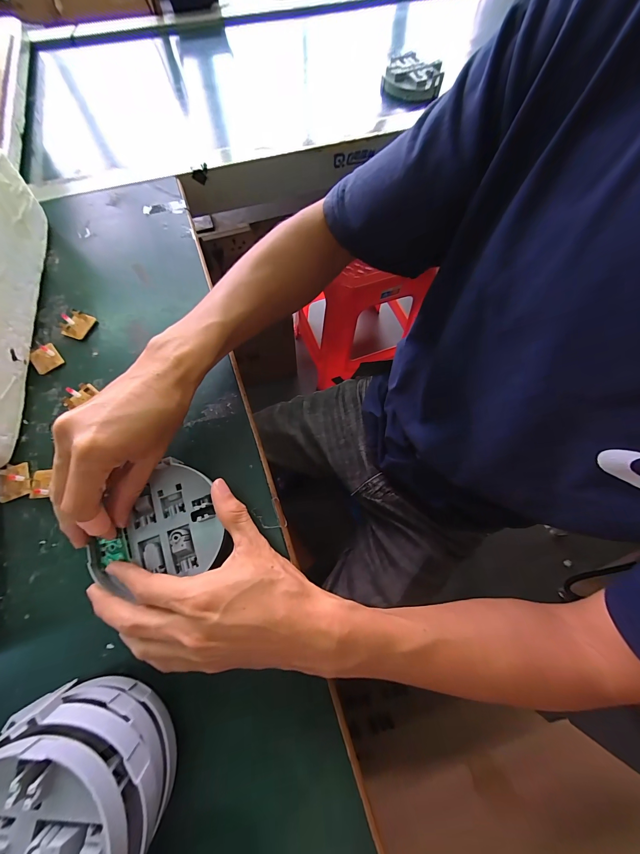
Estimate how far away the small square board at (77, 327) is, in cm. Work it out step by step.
Opposite edges: (60, 325), (95, 324)
True size ~ 3.8 cm
Size in the image = sqrt((95 - 60)**2 + (325 - 324)**2) = 35 px
Focal length ~ 290 px
Distance = focal length * true size / size in the image = 290 * 3.8 / 35 = 31.5 cm
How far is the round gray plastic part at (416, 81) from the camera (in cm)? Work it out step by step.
Opposite edges: (381, 78), (443, 78)
True size ~ 10.6 cm
Size in the image = 443 - 381 = 62 px
Distance = focal length * true size / size in the image = 290 * 10.6 / 62 = 49.6 cm
